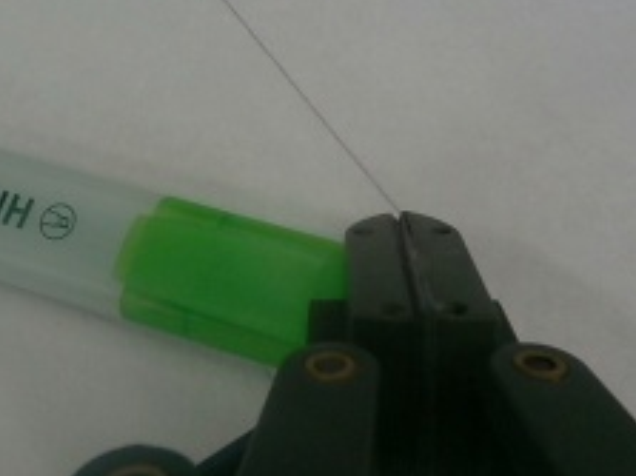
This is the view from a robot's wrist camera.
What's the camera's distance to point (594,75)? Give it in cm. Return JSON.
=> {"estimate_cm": 12.0}
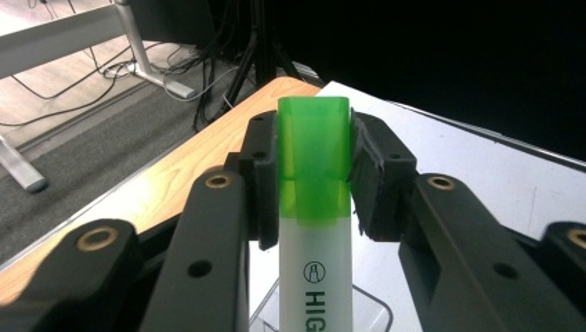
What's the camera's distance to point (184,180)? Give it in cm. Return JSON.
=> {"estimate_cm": 36.2}
